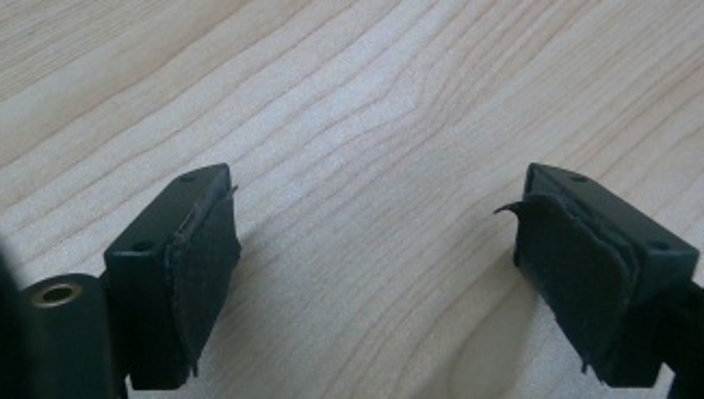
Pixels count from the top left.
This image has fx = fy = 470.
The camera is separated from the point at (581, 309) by 3 inches.
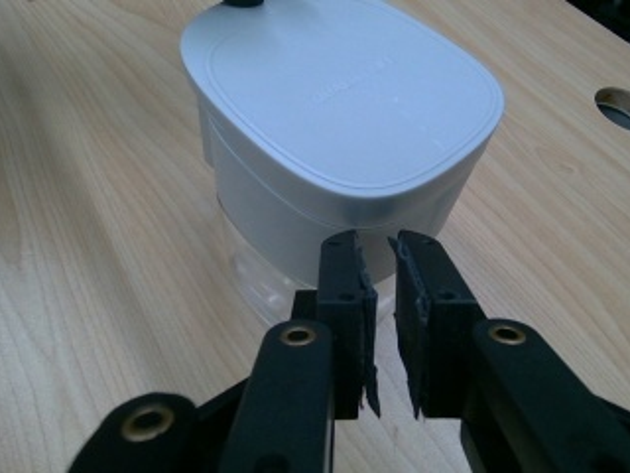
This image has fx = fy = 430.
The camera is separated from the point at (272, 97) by 4 inches.
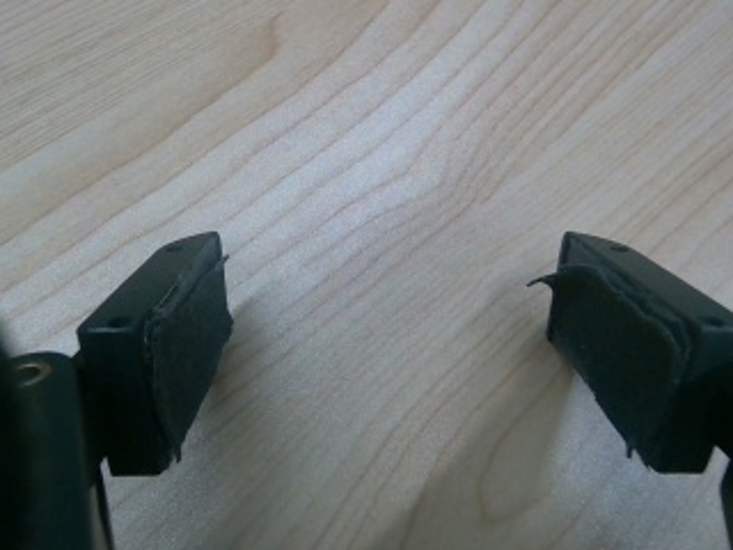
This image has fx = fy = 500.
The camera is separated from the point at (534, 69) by 6 inches.
